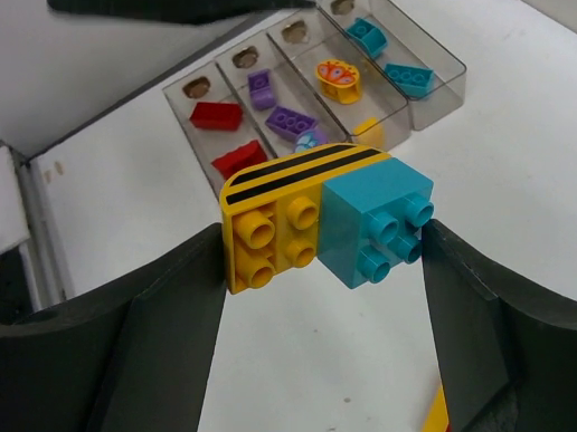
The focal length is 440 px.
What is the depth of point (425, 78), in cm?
56.4
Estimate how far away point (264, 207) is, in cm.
12.6
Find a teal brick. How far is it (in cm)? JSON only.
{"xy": [376, 209], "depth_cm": 12.8}
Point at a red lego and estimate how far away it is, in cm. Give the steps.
Location: (211, 115)
Edges: (191, 115), (240, 117)
Apparent size = √((240 − 191)² + (117 − 115)²) = 49 px
Physical size ≈ 6.7 cm
Depth = focal length × physical size ÷ apparent size = 440 × 6.7 ÷ 49 = 60.2 cm
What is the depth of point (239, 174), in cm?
13.9
